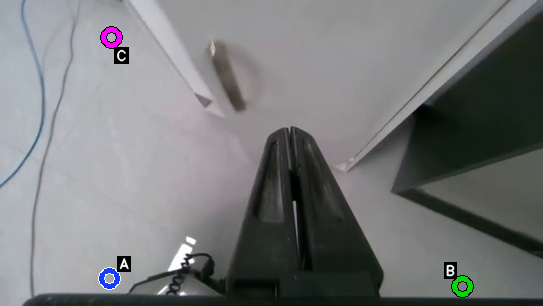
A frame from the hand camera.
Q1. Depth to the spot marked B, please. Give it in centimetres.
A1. About 89 cm.

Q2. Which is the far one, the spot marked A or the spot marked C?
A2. The spot marked C.

